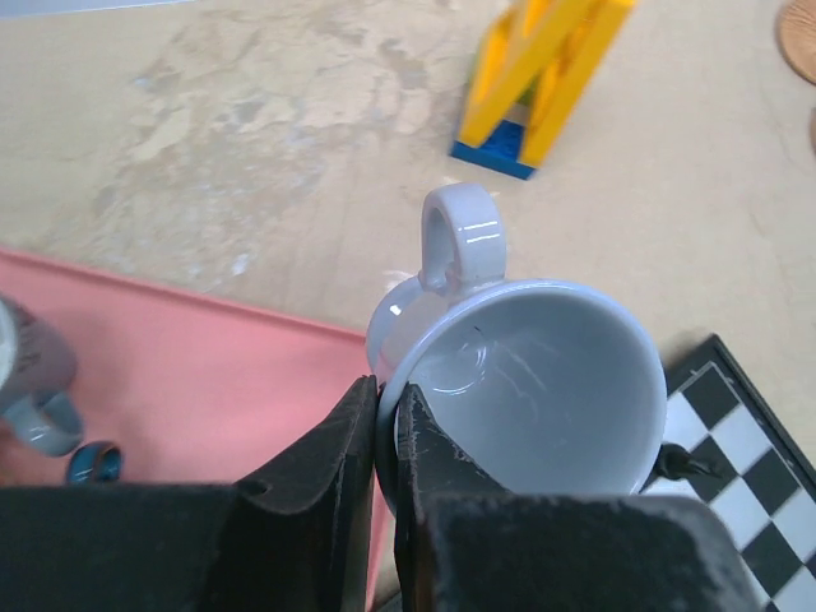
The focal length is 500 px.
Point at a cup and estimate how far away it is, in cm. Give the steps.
Pixel: (38, 364)
Opposite edges: (41, 320), (41, 451)
Span in the image = 451 − 320 = 131 px
True span ≈ 6.7 cm
Distance from the camera = focal length × true span / span in the image = 500 × 6.7 / 131 = 25.6 cm
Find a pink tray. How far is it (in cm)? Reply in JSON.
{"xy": [202, 385], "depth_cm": 31.1}
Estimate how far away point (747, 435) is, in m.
0.349
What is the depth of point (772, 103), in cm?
43.9
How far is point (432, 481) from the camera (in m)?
0.077
